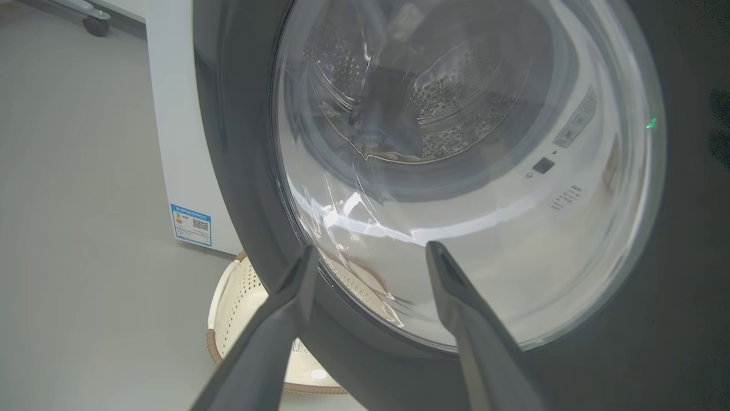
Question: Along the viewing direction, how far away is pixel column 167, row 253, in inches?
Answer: 20 in.

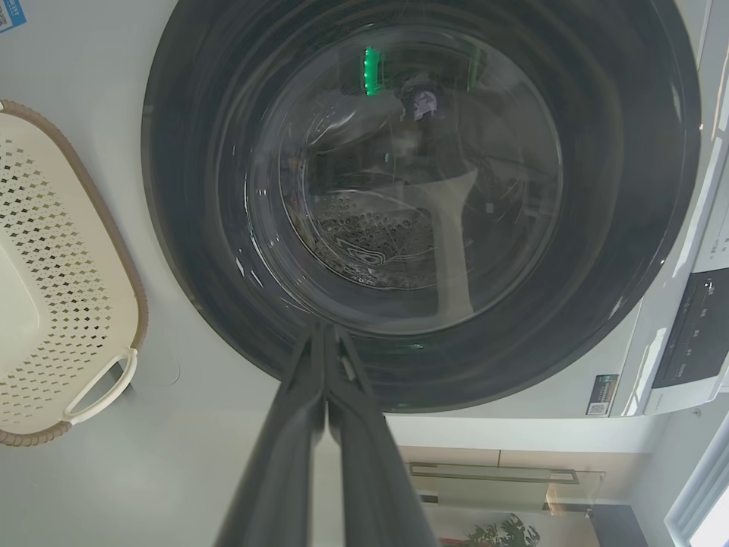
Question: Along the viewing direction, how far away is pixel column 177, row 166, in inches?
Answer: 14 in.

